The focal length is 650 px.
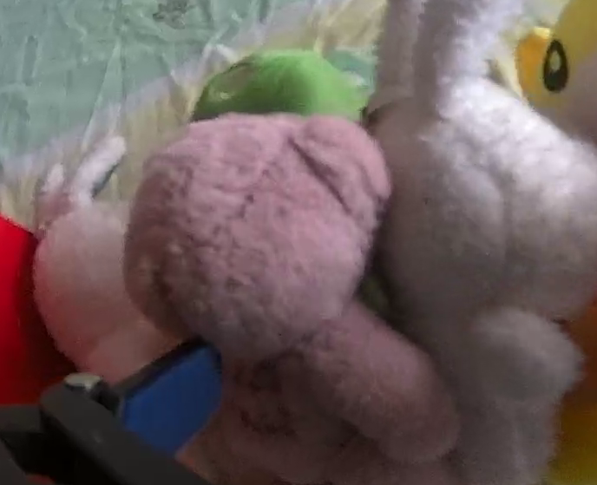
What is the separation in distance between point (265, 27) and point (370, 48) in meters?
0.069

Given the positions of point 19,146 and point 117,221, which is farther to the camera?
point 19,146

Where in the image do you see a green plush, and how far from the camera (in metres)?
[278,84], 0.213 metres

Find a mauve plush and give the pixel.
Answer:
(260, 236)

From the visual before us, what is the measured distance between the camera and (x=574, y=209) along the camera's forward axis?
0.134 meters

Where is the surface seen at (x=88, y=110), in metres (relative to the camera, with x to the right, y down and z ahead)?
(-0.131, -0.077, 0.377)

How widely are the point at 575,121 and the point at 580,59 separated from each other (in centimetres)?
1.7

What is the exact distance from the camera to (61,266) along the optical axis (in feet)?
0.790

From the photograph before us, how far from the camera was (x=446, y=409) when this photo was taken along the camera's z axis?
0.504ft

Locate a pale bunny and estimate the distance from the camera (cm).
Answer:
(486,210), 13.5 cm

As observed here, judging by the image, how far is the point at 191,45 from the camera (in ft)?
1.165

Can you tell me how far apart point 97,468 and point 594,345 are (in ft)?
0.423

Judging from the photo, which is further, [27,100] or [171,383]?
[27,100]

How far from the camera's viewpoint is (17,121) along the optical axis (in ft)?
1.350

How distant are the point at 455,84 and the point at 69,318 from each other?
0.571 ft

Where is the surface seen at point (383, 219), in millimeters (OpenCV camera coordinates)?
(20, -5, 148)

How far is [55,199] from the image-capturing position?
0.265m

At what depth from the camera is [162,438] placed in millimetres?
113

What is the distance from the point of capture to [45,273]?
24.6 centimetres
